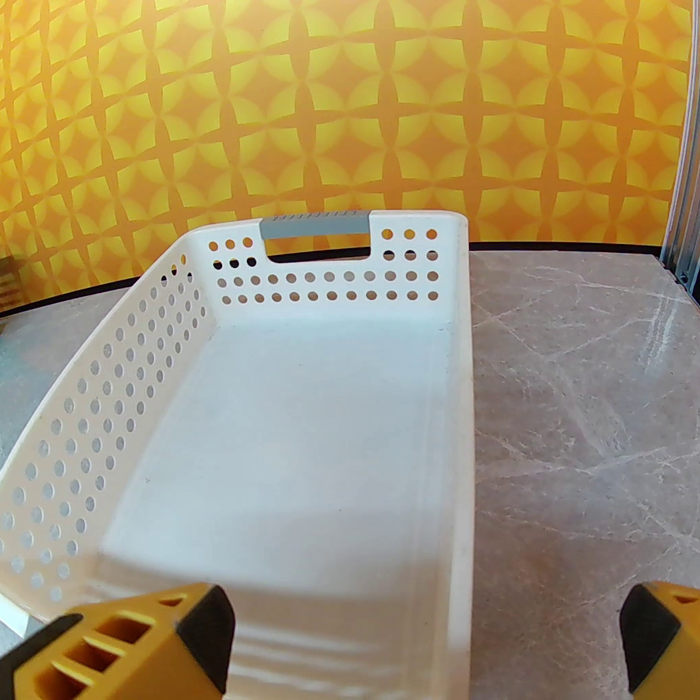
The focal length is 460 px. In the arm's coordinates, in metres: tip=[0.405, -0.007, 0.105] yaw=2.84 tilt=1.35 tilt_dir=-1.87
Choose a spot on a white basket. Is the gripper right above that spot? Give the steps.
White basket: pixel (329, 287)
Where the gripper would land: (426, 687)
Error right in the image ≈ -0.065 m
Error up in the image ≈ 0.250 m
Image right, in the arm's axes = (cos(yaw), sin(yaw)) = (cos(2.84), sin(2.84)) = (-0.955, 0.297)
Image up, in the arm's axes = (-sin(yaw), cos(yaw)) = (-0.297, -0.955)
Move = error right * image right + error up * image up = -0.065 * (-0.955, 0.297) + 0.250 * (-0.297, -0.955) = (-0.012, -0.258) m
Goal = tip + move = (0.405, -0.007) + (-0.012, -0.258) = (0.393, -0.265) m
Length of the move = sqrt((-0.012)^2 + (-0.258)^2) = 0.258 m
Lined up (within 0.02 m)? 0.258 >= 0.02, so no
